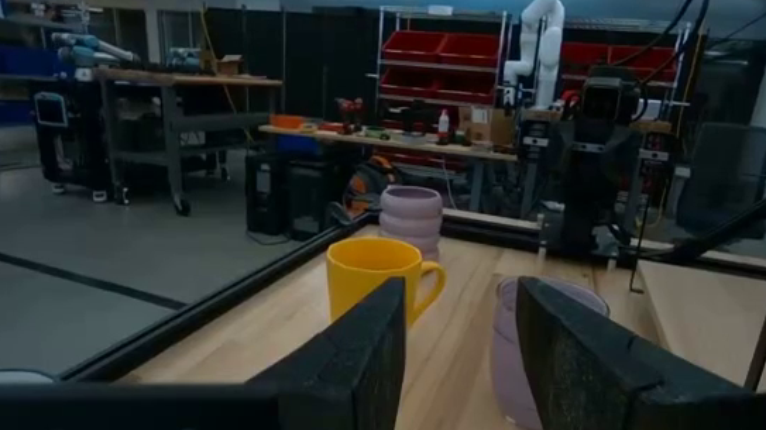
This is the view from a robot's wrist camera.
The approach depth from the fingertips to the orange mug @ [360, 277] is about 26 cm.
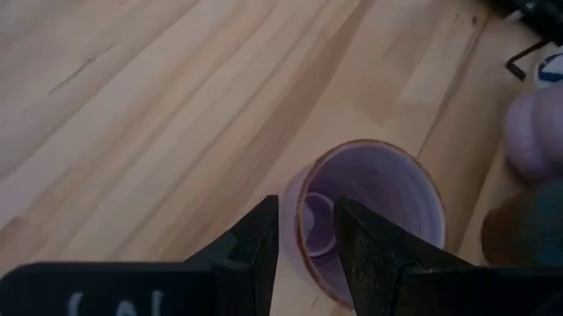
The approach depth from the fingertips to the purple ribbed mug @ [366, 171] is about 6 cm.
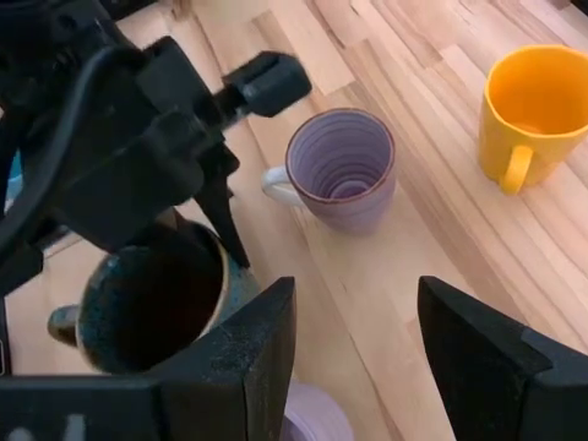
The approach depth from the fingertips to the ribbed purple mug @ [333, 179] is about 28 cm.
